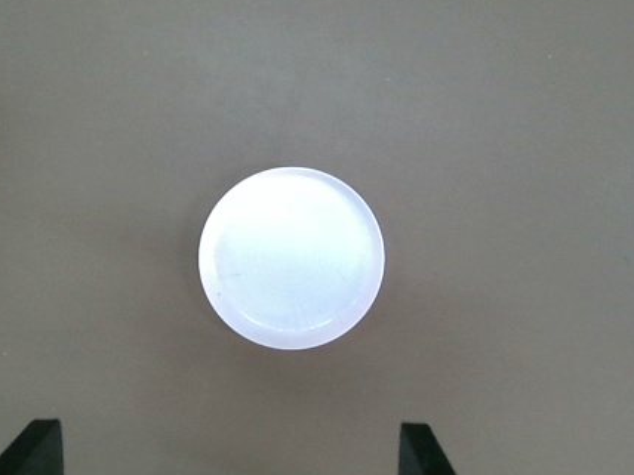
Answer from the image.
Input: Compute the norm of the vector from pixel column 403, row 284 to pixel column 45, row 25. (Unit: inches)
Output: 17.7 in
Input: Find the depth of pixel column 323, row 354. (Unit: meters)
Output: 0.610 m
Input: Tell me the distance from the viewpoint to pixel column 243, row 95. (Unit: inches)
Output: 22.4 in
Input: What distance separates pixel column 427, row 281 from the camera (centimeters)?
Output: 60.5 cm
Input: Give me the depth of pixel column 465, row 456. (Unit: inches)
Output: 24.9 in
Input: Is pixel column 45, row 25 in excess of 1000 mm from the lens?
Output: no
